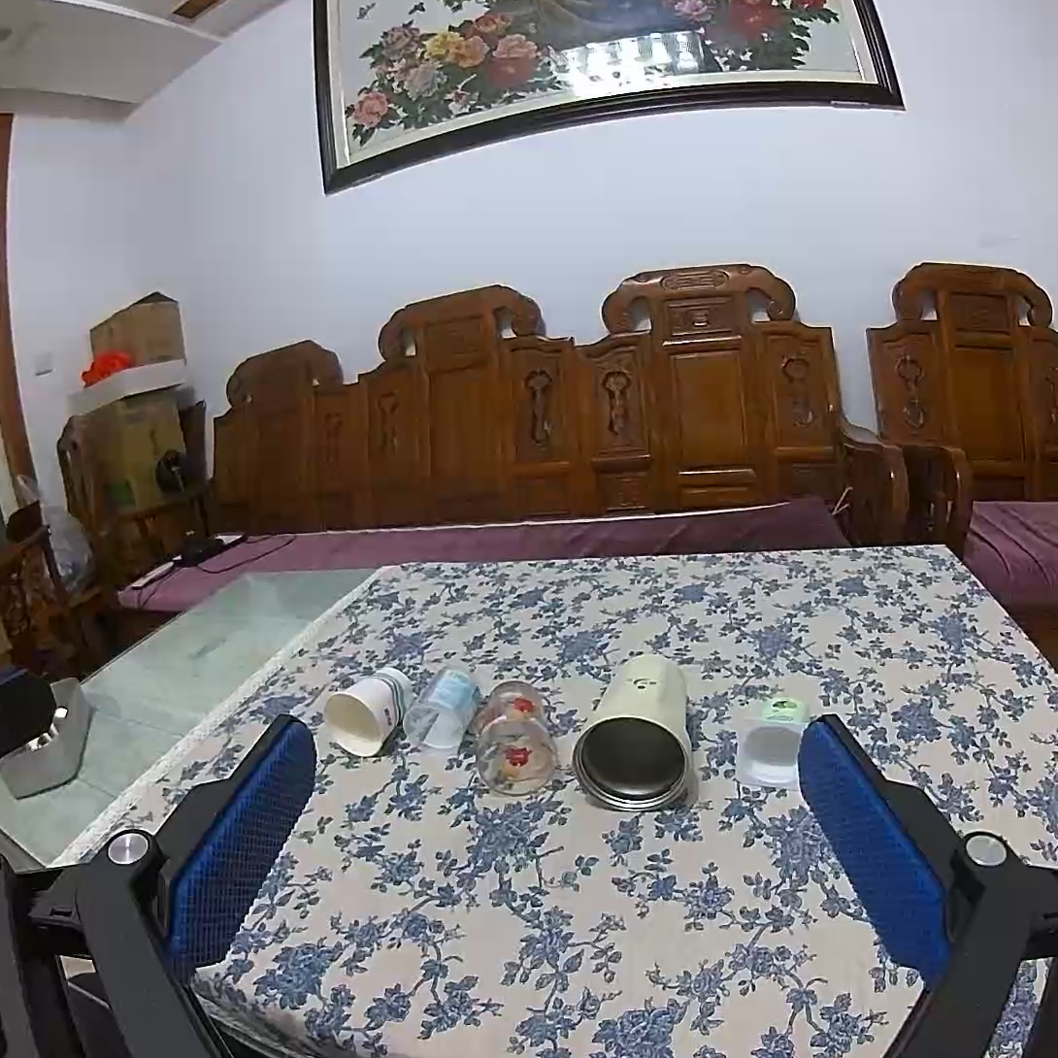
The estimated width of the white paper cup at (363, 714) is 6.4 centimetres.
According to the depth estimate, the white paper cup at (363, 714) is 54.3 centimetres from the camera.
